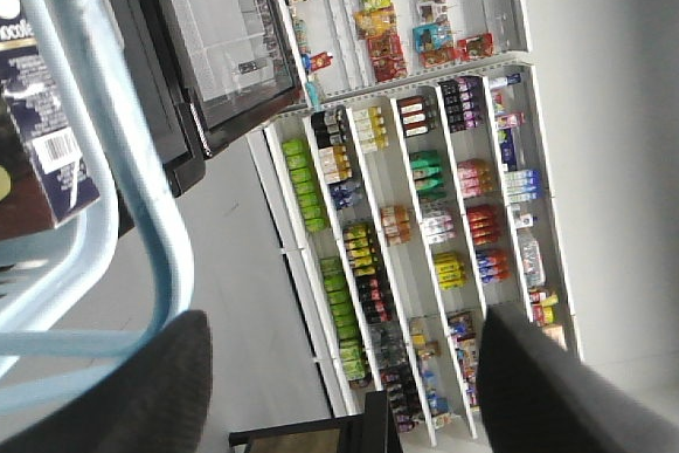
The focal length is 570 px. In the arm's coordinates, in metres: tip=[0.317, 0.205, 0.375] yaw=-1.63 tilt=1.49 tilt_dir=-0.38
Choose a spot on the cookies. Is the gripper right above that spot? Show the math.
Cookies: at (36, 122)
Spot straight below the gripper: left of the image
Offset right in the image ≈ 0.007 m
Offset up in the image ≈ 0.150 m
Image right, in the arm's axes = (cos(yaw), sin(yaw)) = (cos(-1.63), sin(-1.63)) = (-0.059, -0.998)
Image up, in the arm's axes = (-sin(yaw), cos(yaw)) = (0.998, -0.059)
Move = offset right × image right + offset up × image up = 0.007 × (-0.059, -0.998) + 0.150 × (0.998, -0.059) = (0.149, -0.016) m
Goal = tip + move = (0.317, 0.205) + (0.149, -0.016) = (0.466, 0.189) m
Distance to move = √(0.149² + (-0.016)²) = 0.150 m
Lined up (within 0.02 m)? 0.150 ≥ 0.02, so no
